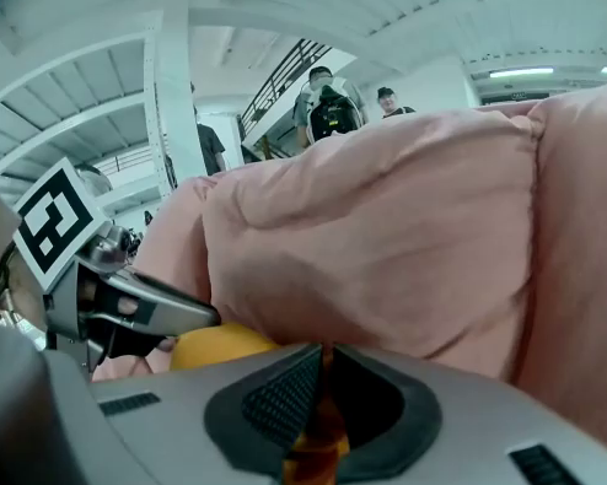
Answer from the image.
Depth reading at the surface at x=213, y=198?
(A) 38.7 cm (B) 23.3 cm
B
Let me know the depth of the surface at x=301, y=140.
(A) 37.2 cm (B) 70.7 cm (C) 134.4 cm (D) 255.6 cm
C
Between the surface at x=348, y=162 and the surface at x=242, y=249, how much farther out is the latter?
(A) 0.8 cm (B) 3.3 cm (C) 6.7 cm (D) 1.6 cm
C
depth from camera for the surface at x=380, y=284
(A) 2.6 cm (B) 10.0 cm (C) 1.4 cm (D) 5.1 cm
B
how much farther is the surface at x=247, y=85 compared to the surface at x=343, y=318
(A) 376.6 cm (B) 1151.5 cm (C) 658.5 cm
A
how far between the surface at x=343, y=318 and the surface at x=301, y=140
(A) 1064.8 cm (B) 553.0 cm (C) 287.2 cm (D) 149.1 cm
D
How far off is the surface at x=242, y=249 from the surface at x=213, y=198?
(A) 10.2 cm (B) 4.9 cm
A
